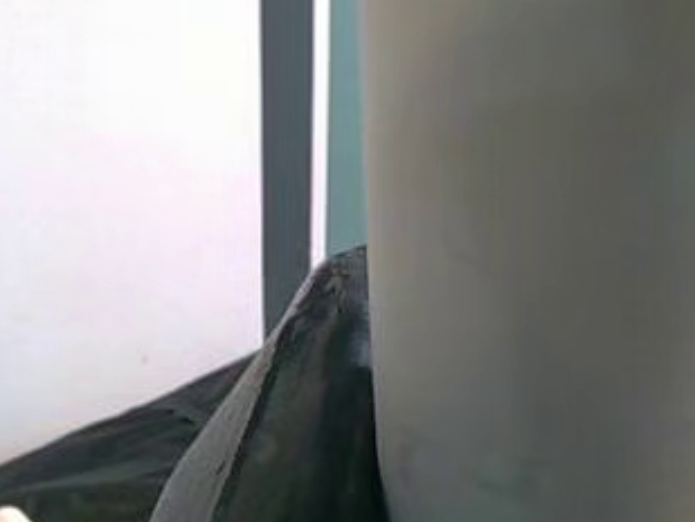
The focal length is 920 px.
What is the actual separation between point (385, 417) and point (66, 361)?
83.7 centimetres

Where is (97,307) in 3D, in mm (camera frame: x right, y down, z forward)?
(-224, 42, 867)

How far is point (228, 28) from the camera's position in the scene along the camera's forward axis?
2.972 feet

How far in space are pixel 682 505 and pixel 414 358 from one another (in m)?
0.019

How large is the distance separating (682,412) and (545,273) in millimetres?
12

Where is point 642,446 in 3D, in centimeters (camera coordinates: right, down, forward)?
(1.7, 1.1, 5.2)

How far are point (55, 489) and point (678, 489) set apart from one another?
72.3 centimetres

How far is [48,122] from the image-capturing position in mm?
783

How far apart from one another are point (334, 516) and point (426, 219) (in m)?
0.020

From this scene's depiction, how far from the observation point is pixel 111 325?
88.6 centimetres

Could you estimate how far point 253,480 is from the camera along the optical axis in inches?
2.34

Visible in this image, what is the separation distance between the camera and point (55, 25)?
30.04 inches

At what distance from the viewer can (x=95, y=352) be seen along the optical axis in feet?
2.878

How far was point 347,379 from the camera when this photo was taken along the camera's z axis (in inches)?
2.63

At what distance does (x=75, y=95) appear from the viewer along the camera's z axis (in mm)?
795

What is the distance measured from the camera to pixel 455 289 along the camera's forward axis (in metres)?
0.054

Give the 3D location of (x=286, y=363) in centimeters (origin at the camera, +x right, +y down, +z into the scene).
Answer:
(-0.4, 0.8, 6.9)
